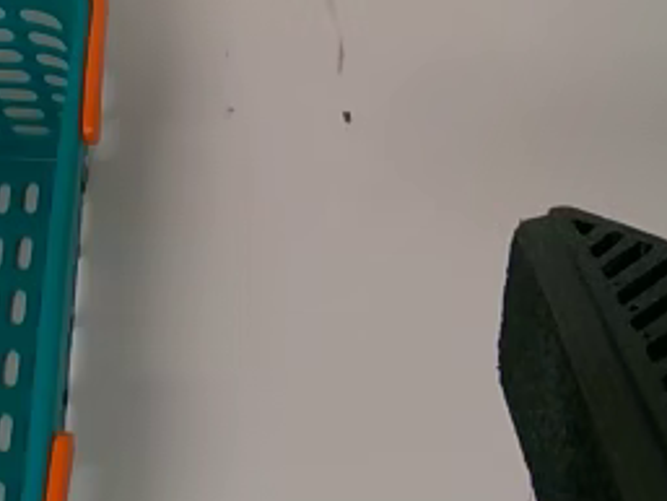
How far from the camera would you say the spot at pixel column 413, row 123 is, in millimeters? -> 504 mm.
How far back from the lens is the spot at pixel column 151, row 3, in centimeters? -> Depth: 52.8 cm.
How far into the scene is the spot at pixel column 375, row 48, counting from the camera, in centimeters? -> The spot at pixel column 375, row 48 sits about 51.9 cm away.
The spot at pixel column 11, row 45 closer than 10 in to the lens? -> no
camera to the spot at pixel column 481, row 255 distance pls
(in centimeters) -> Its depth is about 47.9 cm.
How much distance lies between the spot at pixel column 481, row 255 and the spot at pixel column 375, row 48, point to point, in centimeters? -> roughly 12.3 cm
